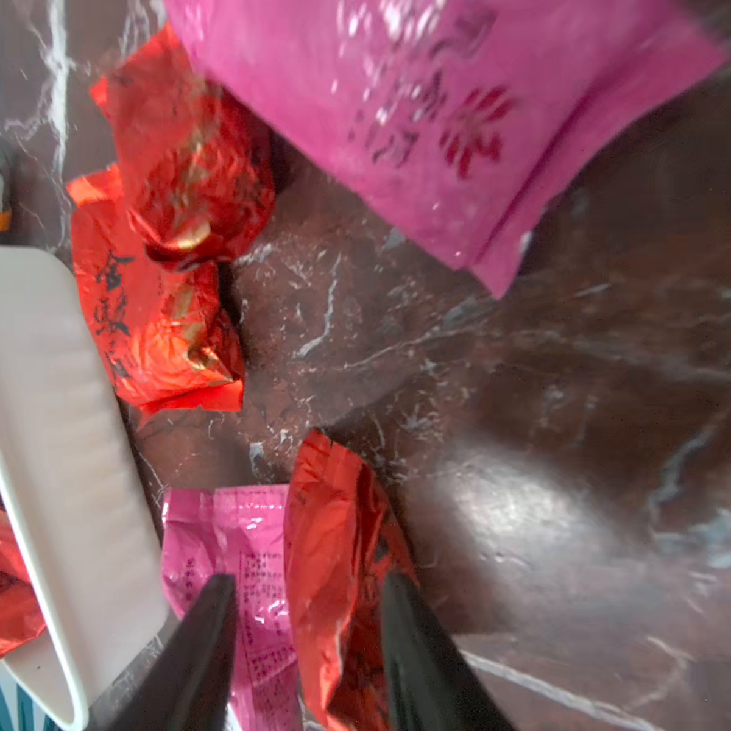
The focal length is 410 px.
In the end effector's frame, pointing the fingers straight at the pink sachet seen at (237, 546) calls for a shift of 0.027 m left and 0.042 m down.
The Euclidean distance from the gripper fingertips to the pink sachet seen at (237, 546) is 0.070 m.
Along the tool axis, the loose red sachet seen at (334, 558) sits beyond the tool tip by 0.016 m.
